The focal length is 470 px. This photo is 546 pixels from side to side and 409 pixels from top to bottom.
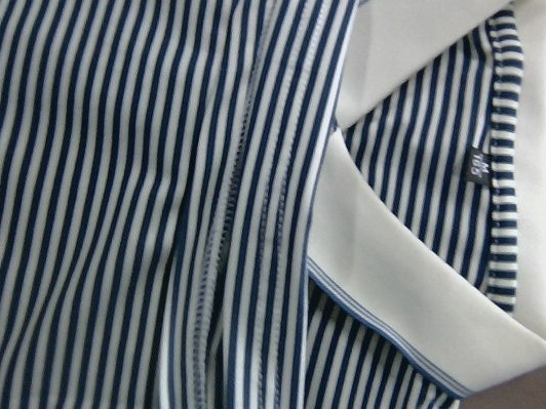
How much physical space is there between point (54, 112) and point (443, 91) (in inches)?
6.16

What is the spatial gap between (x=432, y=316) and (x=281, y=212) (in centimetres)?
7.1

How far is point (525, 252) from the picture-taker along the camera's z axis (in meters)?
0.187

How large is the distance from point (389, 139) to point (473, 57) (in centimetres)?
5.2

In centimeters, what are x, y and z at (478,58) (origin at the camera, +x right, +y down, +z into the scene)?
(8.7, -6.2, 20.0)

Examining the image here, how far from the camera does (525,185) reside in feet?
0.633

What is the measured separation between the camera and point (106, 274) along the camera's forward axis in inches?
6.99

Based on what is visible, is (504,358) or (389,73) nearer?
(504,358)

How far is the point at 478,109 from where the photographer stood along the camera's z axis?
7.66 inches

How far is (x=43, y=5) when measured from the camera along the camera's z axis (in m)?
0.190

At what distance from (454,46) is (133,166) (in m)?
0.143

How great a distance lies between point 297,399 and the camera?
0.567 ft

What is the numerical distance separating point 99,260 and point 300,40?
114mm

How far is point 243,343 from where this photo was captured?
0.173 meters

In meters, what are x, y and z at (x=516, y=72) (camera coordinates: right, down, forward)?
(0.101, -0.055, 0.195)

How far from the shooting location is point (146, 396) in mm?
174

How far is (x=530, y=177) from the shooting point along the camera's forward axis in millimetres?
194

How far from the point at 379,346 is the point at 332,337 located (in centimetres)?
1.9

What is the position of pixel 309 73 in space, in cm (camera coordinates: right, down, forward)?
(1.4, -5.1, 18.4)

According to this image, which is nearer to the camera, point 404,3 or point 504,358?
point 504,358
